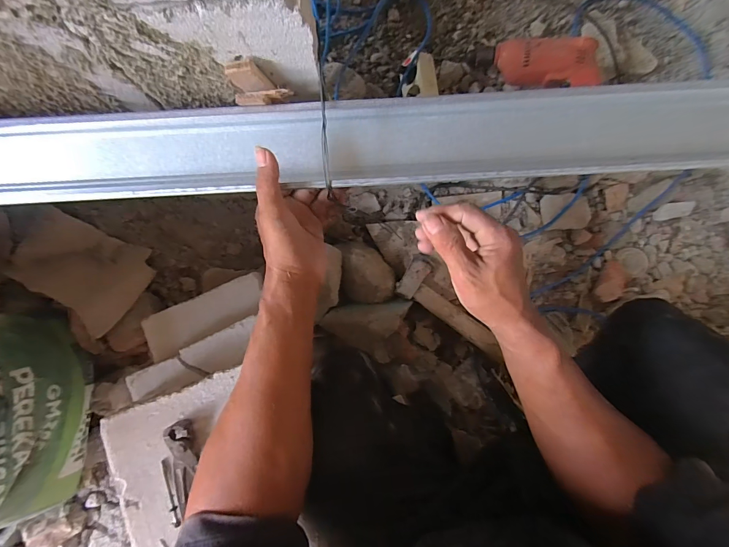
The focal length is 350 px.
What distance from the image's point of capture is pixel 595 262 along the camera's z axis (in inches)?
26.91

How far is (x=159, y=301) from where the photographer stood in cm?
64.8

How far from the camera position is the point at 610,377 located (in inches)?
15.50

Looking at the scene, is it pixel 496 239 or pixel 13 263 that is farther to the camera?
pixel 13 263

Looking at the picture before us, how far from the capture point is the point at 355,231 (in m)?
0.683

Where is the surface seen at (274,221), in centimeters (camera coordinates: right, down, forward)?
(-7.5, -4.4, 30.0)

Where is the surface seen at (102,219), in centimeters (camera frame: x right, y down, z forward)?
(-46.6, -9.7, 63.2)

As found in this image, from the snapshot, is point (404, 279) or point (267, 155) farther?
point (404, 279)

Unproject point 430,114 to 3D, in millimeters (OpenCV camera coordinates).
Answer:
(63, -151, 338)

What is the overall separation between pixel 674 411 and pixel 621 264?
0.423 metres

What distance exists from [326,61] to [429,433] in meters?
0.641

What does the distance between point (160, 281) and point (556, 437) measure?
654mm

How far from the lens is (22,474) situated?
0.502 meters

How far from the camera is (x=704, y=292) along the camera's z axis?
0.676 metres

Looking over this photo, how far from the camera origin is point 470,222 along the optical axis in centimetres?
29.0

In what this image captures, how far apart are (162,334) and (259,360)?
359mm

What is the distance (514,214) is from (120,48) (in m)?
0.638

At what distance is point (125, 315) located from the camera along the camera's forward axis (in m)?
0.619

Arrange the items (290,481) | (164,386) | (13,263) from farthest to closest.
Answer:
(13,263), (164,386), (290,481)

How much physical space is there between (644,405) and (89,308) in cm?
78.3

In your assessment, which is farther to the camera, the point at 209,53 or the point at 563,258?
the point at 563,258

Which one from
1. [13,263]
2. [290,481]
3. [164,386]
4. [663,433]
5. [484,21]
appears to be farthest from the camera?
[484,21]

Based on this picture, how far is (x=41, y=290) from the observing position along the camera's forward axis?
0.589m
